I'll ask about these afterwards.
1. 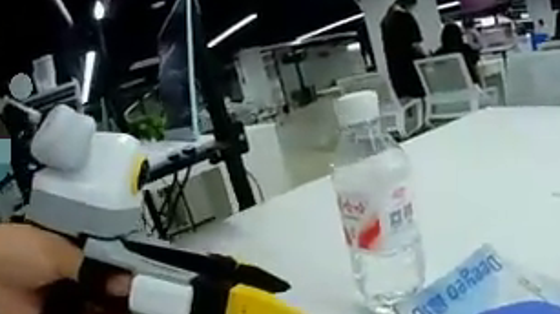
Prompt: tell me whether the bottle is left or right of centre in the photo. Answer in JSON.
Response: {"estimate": "right"}

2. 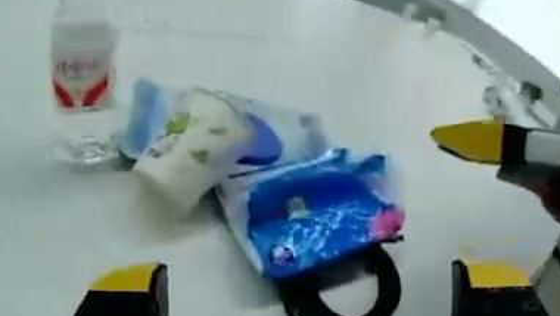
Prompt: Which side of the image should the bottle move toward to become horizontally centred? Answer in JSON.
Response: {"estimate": "right"}

